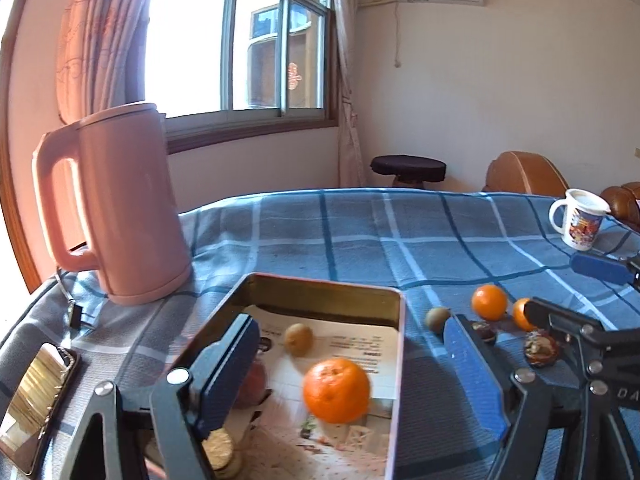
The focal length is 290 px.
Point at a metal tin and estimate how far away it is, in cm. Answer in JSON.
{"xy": [321, 285], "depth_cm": 25.1}
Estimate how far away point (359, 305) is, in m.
0.257
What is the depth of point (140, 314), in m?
0.247
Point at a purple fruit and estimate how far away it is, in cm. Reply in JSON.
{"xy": [249, 390], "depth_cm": 16.0}
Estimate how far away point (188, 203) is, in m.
1.093
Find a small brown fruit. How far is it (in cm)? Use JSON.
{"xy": [298, 338], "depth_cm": 22.3}
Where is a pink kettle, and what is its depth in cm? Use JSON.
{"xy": [122, 204], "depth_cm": 23.5}
